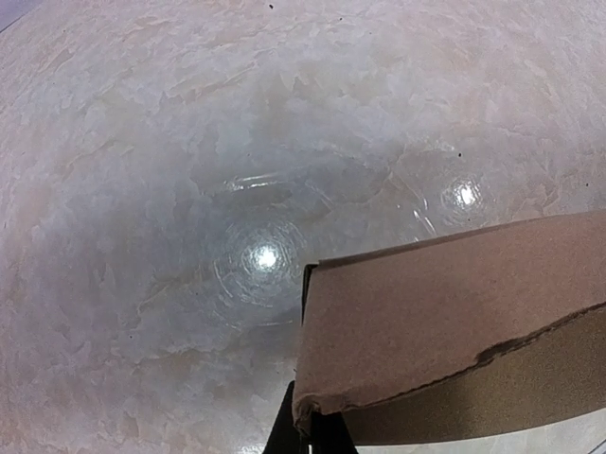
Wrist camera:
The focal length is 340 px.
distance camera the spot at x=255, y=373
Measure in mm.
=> 192 mm from the camera.
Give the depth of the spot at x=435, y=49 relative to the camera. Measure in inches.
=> 9.5 in, roughly.
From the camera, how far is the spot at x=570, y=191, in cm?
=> 20.6 cm from the camera.
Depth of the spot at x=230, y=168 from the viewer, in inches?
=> Its depth is about 8.8 in.
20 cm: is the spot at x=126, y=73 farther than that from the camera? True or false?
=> True
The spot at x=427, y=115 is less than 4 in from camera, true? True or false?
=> False
